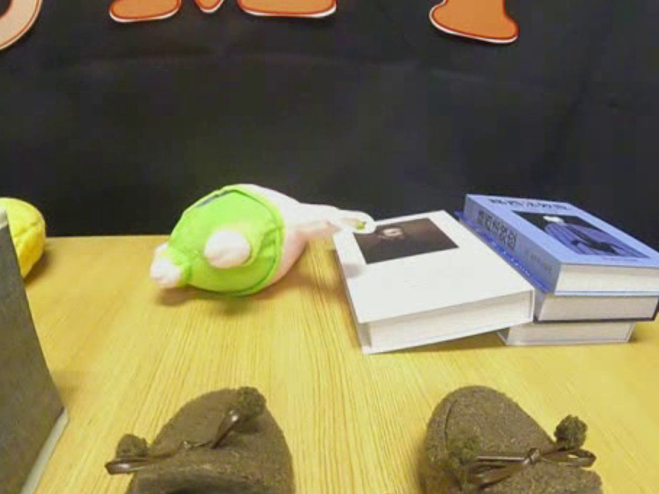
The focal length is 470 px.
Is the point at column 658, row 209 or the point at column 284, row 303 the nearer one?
the point at column 284, row 303

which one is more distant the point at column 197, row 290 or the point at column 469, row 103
the point at column 469, row 103

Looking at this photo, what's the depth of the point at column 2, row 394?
7.9in

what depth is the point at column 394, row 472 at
9.9in

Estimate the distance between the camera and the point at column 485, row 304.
15.5in

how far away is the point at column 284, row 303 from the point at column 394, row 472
10.3in

